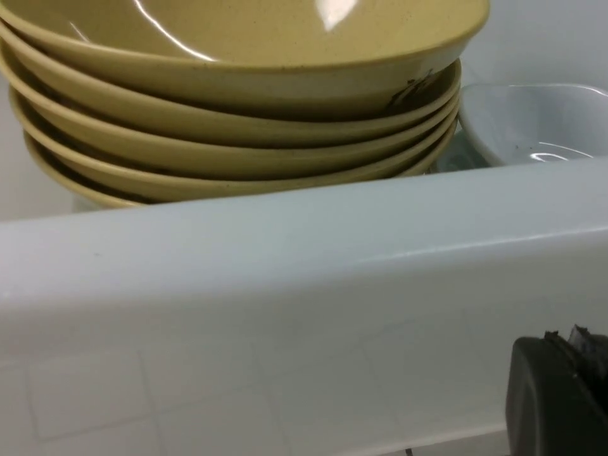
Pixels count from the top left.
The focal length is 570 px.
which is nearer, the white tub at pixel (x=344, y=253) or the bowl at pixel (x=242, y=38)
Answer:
The white tub
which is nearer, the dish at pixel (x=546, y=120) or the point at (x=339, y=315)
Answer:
The point at (x=339, y=315)
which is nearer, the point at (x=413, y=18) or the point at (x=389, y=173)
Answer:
The point at (x=389, y=173)
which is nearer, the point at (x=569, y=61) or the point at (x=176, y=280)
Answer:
The point at (x=176, y=280)
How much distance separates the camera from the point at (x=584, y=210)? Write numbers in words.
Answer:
Thirteen centimetres
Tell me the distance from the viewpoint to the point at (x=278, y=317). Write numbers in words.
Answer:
Thirteen centimetres
